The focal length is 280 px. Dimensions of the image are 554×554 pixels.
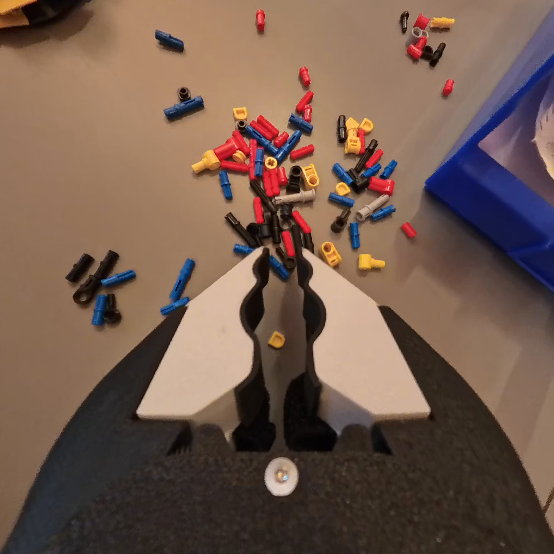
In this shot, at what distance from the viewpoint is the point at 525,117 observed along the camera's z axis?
15.8 cm

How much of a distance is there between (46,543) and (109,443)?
16 millimetres

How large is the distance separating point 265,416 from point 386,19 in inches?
10.75

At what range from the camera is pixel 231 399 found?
0.221ft

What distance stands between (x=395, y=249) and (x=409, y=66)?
0.428 ft

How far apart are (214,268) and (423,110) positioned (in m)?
0.18

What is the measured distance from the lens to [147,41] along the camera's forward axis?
0.583 ft

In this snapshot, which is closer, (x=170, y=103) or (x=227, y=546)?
(x=227, y=546)

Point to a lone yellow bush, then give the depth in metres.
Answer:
(276, 340), 0.160 metres

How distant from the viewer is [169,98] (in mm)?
174

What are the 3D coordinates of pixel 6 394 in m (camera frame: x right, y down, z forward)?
(-0.133, 0.058, 0.144)

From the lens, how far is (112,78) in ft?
0.56

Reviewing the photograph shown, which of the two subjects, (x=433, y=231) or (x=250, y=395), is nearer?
(x=250, y=395)

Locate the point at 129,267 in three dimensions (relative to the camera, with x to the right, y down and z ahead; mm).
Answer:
(-80, -5, 159)

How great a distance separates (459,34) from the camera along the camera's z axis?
0.20 metres

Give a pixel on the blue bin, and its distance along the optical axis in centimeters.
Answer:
(534, 198), 13.3 centimeters

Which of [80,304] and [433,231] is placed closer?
[80,304]

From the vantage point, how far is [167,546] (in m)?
0.04

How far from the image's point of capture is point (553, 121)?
0.13m
